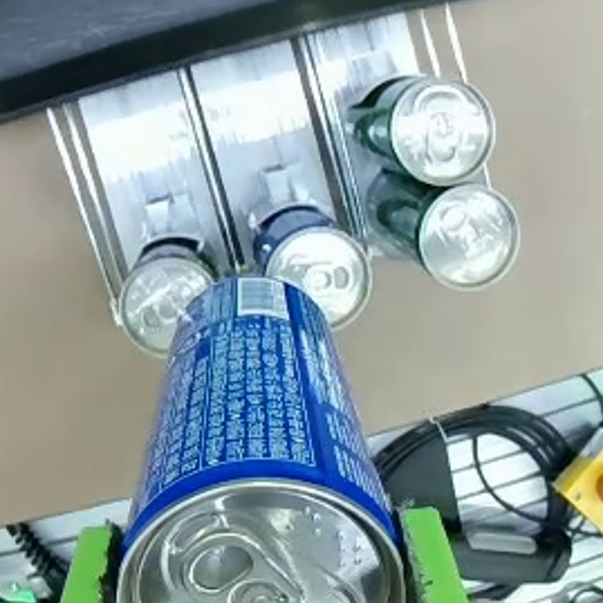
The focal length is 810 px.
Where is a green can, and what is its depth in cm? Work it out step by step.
Position in the image: (456, 229)
Edges: (434, 275), (447, 189)
Span in pixels = √((447 − 434)² + (275 − 189)²) = 87 px
Physical span ≈ 4.3 cm
Distance = focal length × physical span ÷ span in pixels = 810 × 4.3 ÷ 87 = 40.0 cm
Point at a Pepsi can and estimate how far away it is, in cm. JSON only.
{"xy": [261, 572], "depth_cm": 14.3}
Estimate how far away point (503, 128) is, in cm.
49.9
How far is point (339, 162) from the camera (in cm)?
50.3
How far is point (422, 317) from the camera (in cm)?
54.0
